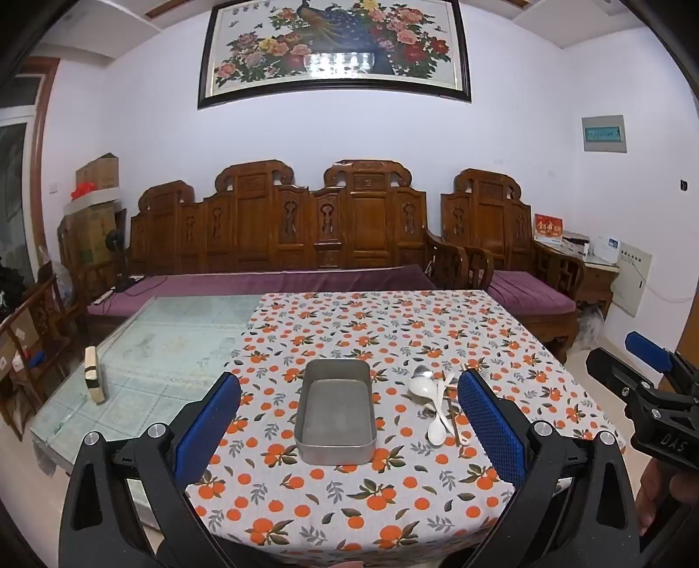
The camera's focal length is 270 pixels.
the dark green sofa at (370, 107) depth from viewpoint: dark green sofa not visible
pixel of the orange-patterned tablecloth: (393, 332)
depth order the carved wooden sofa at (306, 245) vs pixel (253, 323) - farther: the carved wooden sofa at (306, 245)
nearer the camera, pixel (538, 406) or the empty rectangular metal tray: the empty rectangular metal tray
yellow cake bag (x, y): no yellow cake bag in this image
